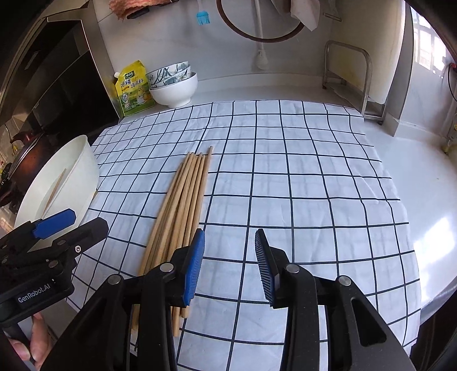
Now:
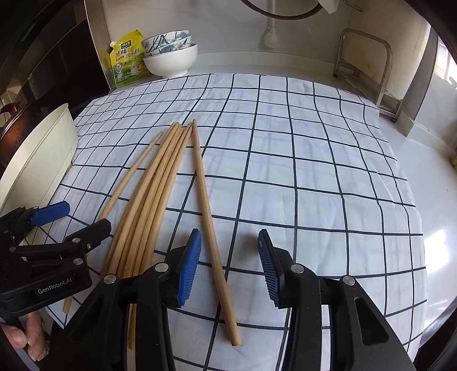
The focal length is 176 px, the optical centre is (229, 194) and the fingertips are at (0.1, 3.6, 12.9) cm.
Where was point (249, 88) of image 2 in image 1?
[247, 114]
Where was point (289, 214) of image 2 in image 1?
[287, 218]
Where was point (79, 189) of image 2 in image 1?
[110, 212]
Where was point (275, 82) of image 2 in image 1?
[269, 106]
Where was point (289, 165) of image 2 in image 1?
[285, 181]
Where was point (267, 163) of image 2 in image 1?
[267, 181]
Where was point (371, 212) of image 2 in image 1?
[355, 210]
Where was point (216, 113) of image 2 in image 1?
[222, 140]
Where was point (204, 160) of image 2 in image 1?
[218, 183]
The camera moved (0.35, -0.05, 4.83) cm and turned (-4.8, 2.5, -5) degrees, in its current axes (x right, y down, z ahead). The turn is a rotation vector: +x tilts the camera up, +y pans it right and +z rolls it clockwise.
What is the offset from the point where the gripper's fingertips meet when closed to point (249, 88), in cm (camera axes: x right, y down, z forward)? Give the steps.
Same point in image 1: (247, 114)
Lens distortion: too large to triangulate
Depth by eye ≈ 25.5 cm
Right of the camera ≈ 3.3 cm
Down from the camera ≈ -17.8 cm
Offset = (right, down, depth) - fingertips = (3.3, -17.8, 25.5) - (0.1, 3.6, 12.9) = (3.2, -21.4, 12.6) cm
Between the fingers? no
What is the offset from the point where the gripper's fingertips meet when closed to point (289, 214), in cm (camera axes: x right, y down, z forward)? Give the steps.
Same point in image 1: (287, 218)
Lens distortion: small
Without the rotation = (287, 218) rotated by (4.8, -2.5, 5) degrees = (277, 207)
Parallax in x = 277 - 289 = -12 px
Pixels from centre = 277 - 229 = 48 px
Depth = (focal length · move right - pixels from centre · move ahead) / parallax = (176 · 0.35 - 48 · 4.83) / (-12) = (61.6 - 231.84) / (-12) = -170.24 / (-12) = 14.2 cm
Right of the camera ≈ 5.1 cm
Down from the camera ≈ 1.6 cm
Offset = (right, down, depth) - fingertips = (5.1, 1.6, 14.2) - (0.1, 3.6, 12.9) = (5.0, -2.0, 1.3) cm
Between the fingers? no
